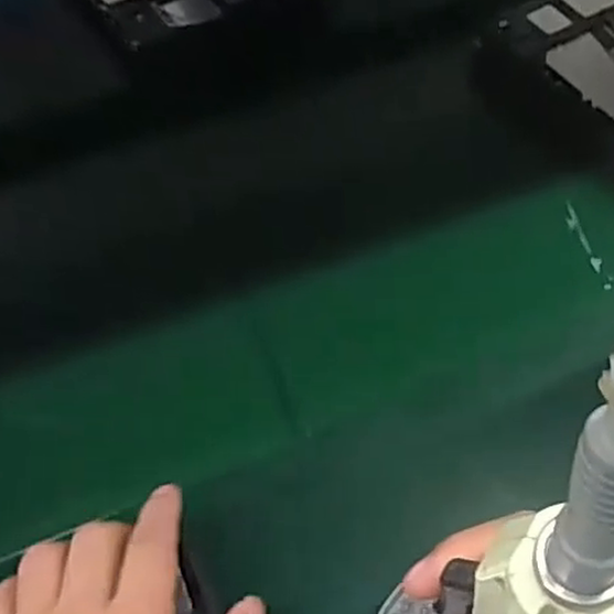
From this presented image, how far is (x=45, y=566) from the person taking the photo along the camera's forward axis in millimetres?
372

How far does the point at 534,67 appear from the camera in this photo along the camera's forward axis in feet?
1.931

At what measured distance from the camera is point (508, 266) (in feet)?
1.757

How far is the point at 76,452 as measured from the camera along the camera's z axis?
487 millimetres

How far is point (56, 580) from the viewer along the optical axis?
0.364 meters
